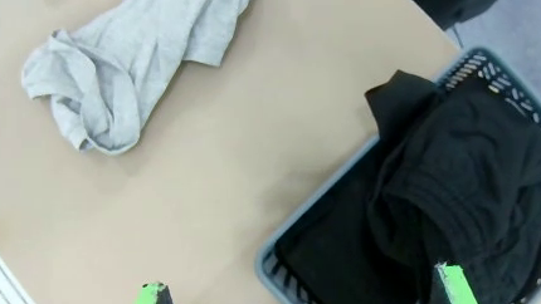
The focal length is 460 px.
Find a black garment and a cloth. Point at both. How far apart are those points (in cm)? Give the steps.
Black garment: at (458, 196), depth ≈ 35.2 cm
Cloth: at (106, 73), depth ≈ 46.0 cm
Offset in the image plane ≈ 36.9 cm
Depth offset = 46.0 - 35.2 = 10.8 cm
Straight-line distance = sqrt(offset in the image plane^2 + depth offset^2) = sqrt(36.9^2 + 10.8^2) = 38.4 cm
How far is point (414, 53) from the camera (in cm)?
53.1
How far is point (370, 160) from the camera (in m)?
0.399
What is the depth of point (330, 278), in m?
0.403
